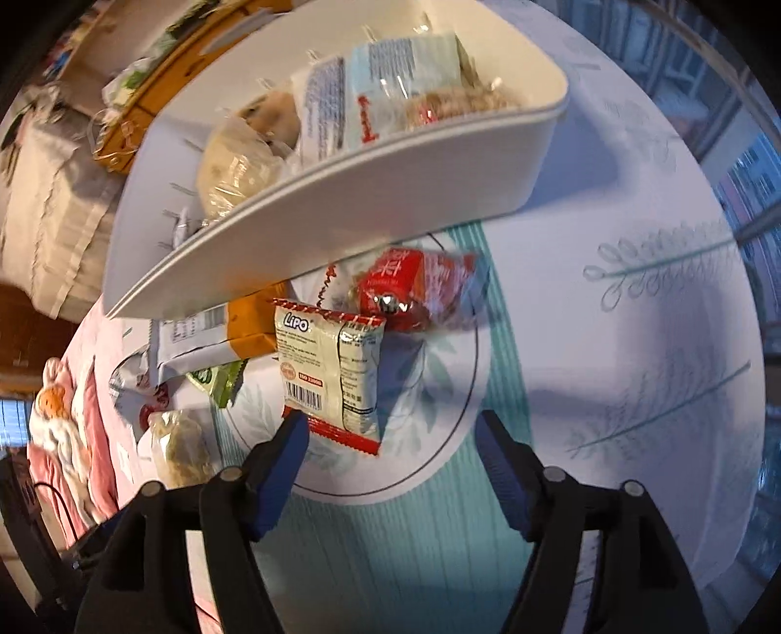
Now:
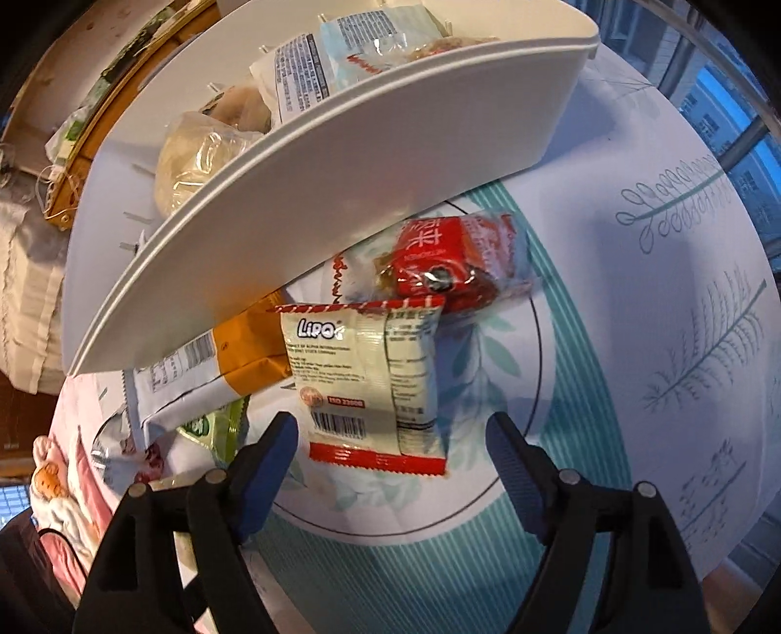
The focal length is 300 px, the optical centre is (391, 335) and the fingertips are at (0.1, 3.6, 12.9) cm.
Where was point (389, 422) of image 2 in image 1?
[338, 402]
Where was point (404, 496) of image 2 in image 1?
[342, 464]
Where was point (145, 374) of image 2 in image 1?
[169, 326]
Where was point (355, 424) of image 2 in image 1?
[315, 398]
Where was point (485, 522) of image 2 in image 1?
[402, 504]
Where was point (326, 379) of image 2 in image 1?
[299, 360]
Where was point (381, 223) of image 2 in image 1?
[369, 245]
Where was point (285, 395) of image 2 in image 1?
[273, 365]
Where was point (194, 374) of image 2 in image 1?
[207, 334]
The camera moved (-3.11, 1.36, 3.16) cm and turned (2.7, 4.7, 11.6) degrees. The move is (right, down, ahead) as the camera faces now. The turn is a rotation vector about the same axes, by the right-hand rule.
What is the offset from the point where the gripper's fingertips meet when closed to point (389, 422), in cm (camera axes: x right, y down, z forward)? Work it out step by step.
Same point in image 1: (338, 402)
Lens distortion: small
Corrected for the turn = (338, 402) rotated by (-2.7, -4.7, -11.6) degrees = (328, 430)
Shift in x = 328 − 389 = -61 px
Pixels from centre = 328 − 391 = -63 px
Depth = (focal length × move right − pixels from centre × move ahead) ÷ shift = (300 × (-3.11) − (-63) × 3.16) ÷ (-61) = (-933 − (-199.08)) ÷ (-61) = -733.92 ÷ (-61) = 12.0 cm
Right of the camera = (x − centre x) × depth ÷ focal length = (389 − 391) × 12.0 ÷ 300 = -0.1 cm
Down from the camera = (y − centre y) × depth ÷ focal length = (422 − 335) × 12.0 ÷ 300 = 3.5 cm
From the fingertips = (right, down, depth) − fingertips = (-0.1, 3.5, 12.0) − (0.1, 3.6, 12.9) = (-0.2, -0.1, -0.9) cm
Between the fingers? yes
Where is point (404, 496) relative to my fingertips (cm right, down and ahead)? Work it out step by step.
Same point in image 1: (342, 464)
Lens distortion: large, but it mostly cancels out here
Corrected for the turn = (342, 464) rotated by (-2.7, -4.7, -11.6) degrees = (345, 493)
Shift in x = 345 − 404 = -59 px
Pixels from centre = 345 − 391 = -46 px
Depth = (focal length × move right − pixels from centre × move ahead) ÷ shift = (300 × (-3.11) − (-46) × 3.16) ÷ (-59) = (-933 − (-145.36)) ÷ (-59) = -787.64 ÷ (-59) = 13.3 cm
Right of the camera ≈ 0.6 cm
Down from the camera ≈ 8.0 cm
From the fingertips = (right, down, depth) − fingertips = (0.6, 8.0, 13.3) − (0.1, 3.6, 12.9) = (0.5, 4.4, 0.4) cm
Between the fingers? no
